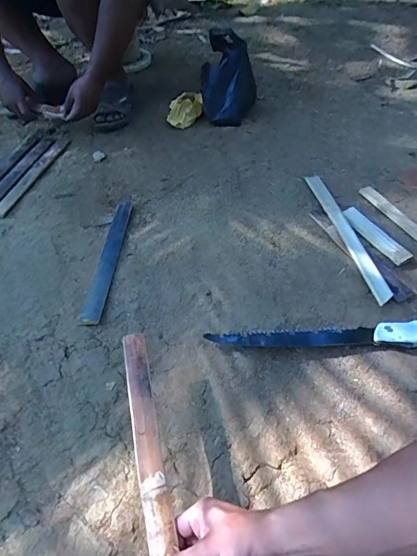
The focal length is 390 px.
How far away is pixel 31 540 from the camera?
1.727 ft

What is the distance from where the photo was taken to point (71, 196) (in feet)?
3.33

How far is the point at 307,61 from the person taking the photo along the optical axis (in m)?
1.48

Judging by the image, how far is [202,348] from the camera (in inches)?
27.55

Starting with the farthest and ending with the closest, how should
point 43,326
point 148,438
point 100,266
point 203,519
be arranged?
point 100,266
point 43,326
point 148,438
point 203,519

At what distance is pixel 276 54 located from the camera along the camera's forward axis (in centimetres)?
154.6

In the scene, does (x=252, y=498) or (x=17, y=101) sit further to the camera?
(x=17, y=101)

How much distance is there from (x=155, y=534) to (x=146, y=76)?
1.50 m

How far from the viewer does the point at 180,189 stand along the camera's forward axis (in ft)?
3.31

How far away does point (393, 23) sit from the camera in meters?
1.64

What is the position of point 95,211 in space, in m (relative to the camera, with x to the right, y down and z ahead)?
(-0.278, -0.165, 0.968)

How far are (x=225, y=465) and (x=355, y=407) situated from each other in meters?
0.22

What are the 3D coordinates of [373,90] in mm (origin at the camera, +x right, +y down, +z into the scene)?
(528, -603, 1264)

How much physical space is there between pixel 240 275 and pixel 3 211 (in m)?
0.63

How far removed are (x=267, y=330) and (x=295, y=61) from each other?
121.8cm

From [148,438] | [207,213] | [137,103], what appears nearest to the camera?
[148,438]

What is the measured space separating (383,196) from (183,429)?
0.69 m

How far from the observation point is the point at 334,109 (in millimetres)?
1210

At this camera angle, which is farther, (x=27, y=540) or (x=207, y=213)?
(x=207, y=213)

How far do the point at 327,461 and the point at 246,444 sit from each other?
0.383ft

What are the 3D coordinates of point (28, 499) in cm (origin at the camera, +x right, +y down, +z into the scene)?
(-25.7, 31.6, 56.2)

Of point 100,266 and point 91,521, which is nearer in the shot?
point 91,521

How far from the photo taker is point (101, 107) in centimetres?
123.5
